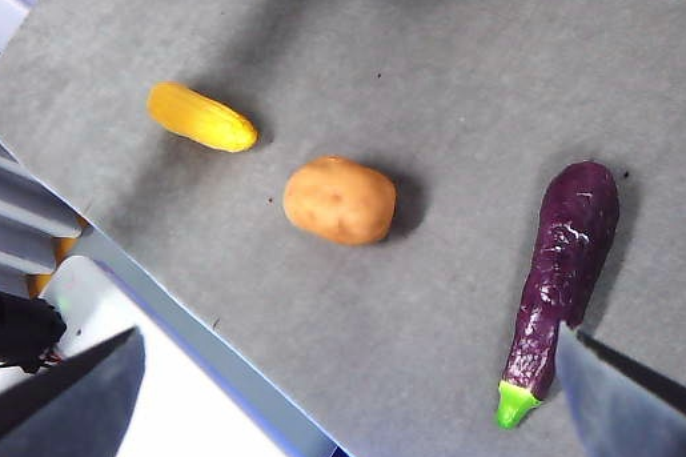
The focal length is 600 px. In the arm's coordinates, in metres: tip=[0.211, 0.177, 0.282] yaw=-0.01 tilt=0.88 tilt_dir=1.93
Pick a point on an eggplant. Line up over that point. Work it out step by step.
Eggplant: at (561, 275)
Spot straight below the gripper: (538, 445)
Offset right in the picture ~ 0.030 m
Offset up in the picture ~ 0.089 m
Picture right, in the arm's axes = (cos(yaw), sin(yaw)) = (cos(-0.01), sin(-0.01)) = (1.000, -0.010)
Picture up, in the arm's axes = (-sin(yaw), cos(yaw)) = (0.010, 1.000)
Move = offset right * picture right + offset up * picture up = 0.030 * (1.000, -0.010) + 0.089 * (0.010, 1.000) = (0.031, 0.089) m
Goal = tip + move = (0.211, 0.177) + (0.031, 0.089) = (0.242, 0.266) m
Distance to move = sqrt(0.031**2 + 0.089**2) = 0.094 m
Lined up to begin with (within 0.02 m)? 0.094 >= 0.02, so no
